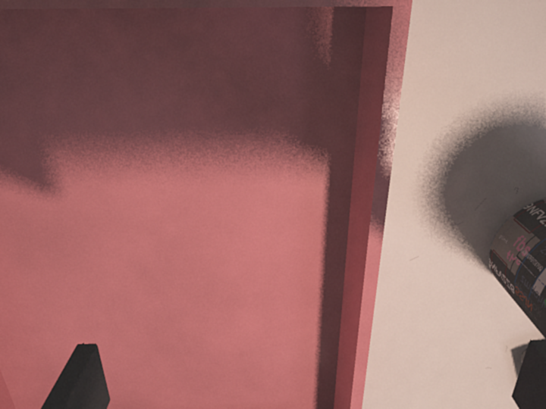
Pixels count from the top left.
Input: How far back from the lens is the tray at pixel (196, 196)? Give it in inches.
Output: 7.3
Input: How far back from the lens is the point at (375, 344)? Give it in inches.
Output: 9.1
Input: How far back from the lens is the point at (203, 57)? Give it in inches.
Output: 6.3
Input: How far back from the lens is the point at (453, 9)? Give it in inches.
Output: 6.2
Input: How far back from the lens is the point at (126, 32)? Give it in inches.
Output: 6.1
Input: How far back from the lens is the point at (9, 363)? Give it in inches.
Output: 8.9
